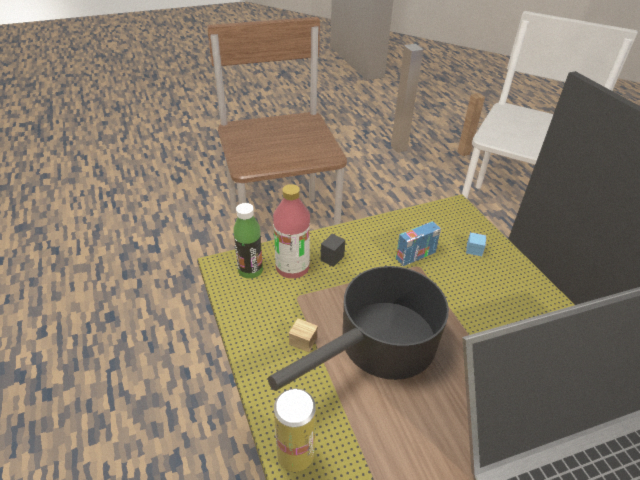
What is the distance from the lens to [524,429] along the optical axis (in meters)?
0.703

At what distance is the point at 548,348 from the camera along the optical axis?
68.6cm

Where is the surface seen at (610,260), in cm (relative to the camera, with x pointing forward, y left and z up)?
(111.4, -64.4, -4.5)

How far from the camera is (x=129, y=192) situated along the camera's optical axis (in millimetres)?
2462

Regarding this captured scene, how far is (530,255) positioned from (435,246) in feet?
1.511

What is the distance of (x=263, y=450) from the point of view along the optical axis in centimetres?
72.6

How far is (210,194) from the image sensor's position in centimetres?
246.5

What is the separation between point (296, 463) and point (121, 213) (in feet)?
6.331

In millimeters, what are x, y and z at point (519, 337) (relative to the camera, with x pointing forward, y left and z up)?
(667, -265, -129)

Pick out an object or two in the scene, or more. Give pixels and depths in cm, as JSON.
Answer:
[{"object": "bottle", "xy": [248, 242], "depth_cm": 91.8}]

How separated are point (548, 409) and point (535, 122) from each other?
5.619 ft

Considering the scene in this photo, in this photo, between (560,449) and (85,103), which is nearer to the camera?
(560,449)

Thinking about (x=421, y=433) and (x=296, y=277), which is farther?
(x=296, y=277)

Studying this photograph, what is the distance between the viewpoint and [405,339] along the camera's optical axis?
0.874 meters

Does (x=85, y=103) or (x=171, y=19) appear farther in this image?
(x=171, y=19)

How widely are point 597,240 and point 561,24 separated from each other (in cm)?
123.1

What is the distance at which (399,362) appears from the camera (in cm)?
78.4

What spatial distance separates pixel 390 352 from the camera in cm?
76.8
